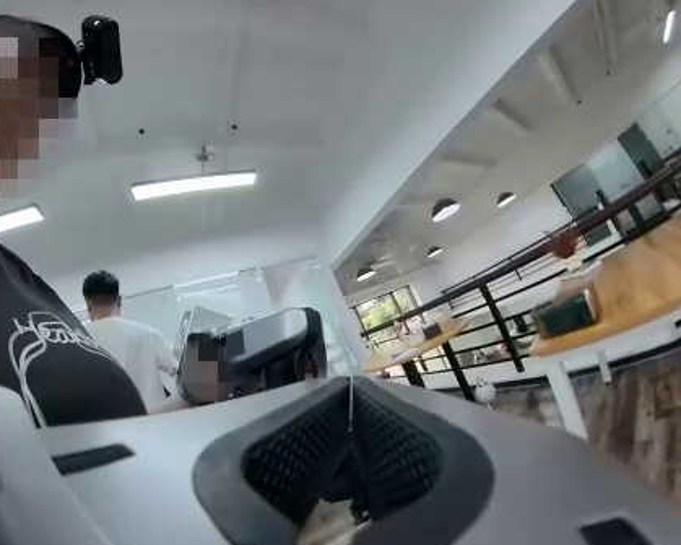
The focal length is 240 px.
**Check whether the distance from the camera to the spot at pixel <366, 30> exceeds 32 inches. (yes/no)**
yes

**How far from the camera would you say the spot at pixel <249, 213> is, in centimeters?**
I'd estimate 377.2 centimeters.

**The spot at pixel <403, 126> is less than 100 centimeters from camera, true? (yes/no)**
no

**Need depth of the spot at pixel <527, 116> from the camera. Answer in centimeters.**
That's 426.1 centimeters.

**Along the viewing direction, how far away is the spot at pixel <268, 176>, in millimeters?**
Estimated at 3548 millimeters.

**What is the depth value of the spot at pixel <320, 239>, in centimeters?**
The camera is 412.5 centimeters from the spot at pixel <320, 239>.

